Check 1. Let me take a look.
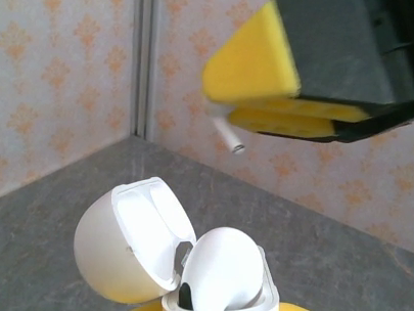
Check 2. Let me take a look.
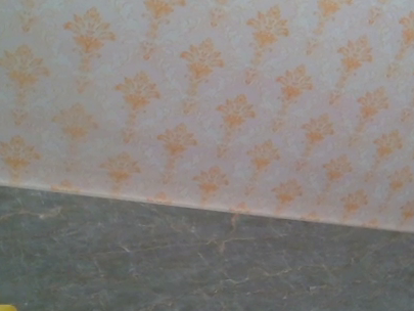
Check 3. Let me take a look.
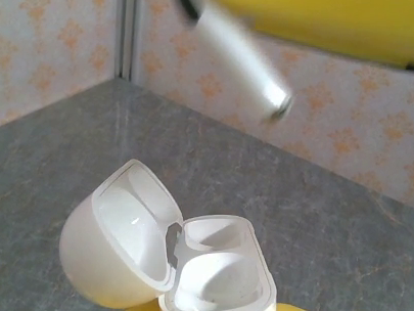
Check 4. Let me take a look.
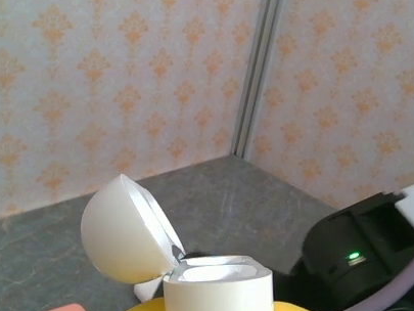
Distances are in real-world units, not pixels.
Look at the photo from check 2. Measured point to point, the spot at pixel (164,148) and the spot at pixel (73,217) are 16.0 centimetres apart.
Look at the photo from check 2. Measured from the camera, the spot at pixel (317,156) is 66.2 centimetres away.
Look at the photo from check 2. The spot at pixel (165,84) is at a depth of 54.7 centimetres.
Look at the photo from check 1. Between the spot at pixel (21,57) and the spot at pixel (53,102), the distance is 9.9 centimetres.
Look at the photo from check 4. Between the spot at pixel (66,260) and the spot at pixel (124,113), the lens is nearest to the spot at pixel (66,260).
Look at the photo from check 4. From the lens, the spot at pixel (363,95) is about 80.1 centimetres away.
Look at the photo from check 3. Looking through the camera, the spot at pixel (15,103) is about 68.3 centimetres away.
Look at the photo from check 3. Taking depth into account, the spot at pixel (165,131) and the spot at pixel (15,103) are 25.2 centimetres apart.
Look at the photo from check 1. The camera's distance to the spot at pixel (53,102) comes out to 70.2 centimetres.
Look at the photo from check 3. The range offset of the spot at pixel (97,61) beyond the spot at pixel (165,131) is 11.7 centimetres.
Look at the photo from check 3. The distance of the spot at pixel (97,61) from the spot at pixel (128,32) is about 8.4 centimetres.
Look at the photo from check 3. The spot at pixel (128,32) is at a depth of 82.4 centimetres.
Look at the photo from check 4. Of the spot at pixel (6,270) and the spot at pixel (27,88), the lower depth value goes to the spot at pixel (6,270).
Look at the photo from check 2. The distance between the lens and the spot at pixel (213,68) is 54.8 centimetres.
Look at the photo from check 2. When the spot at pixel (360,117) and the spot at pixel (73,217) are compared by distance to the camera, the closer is the spot at pixel (73,217).
